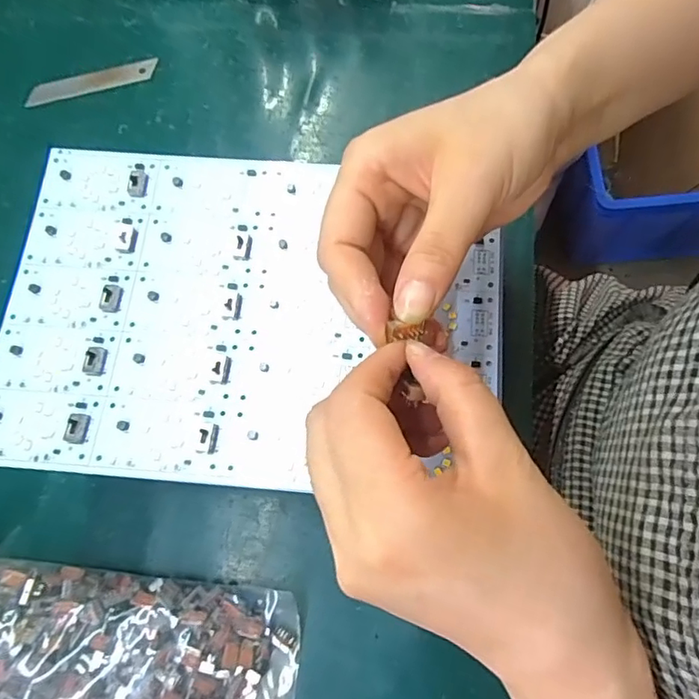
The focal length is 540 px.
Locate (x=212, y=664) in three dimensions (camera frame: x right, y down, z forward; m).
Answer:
(-0.068, 0.160, 0.285)

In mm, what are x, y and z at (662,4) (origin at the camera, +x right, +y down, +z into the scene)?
(137, -151, 226)

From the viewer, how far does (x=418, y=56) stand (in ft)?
1.337

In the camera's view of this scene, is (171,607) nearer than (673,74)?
No

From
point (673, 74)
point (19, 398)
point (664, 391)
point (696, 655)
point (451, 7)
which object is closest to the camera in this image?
point (696, 655)

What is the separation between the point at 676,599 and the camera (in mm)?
170

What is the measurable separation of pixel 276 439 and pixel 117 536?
0.145 m

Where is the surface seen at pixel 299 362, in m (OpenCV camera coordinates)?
(-0.023, 0.006, 0.260)

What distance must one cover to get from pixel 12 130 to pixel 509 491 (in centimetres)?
44.7

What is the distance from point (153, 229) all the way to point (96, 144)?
17.3 centimetres

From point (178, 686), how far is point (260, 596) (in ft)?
0.177

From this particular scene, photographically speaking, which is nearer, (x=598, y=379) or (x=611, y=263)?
(x=598, y=379)

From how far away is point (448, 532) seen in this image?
0.455 ft

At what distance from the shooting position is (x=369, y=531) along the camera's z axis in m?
0.139

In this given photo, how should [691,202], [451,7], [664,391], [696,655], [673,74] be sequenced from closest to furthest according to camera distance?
[696,655], [664,391], [673,74], [451,7], [691,202]

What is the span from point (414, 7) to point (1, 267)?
1.172ft

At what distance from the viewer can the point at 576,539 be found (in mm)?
156

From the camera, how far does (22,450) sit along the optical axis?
0.850ft

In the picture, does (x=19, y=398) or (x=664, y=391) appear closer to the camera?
(x=664, y=391)

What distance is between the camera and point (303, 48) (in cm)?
42.1

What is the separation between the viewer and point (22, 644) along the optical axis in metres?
0.278

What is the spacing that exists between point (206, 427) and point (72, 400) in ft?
0.215

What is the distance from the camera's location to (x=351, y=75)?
1.340 ft
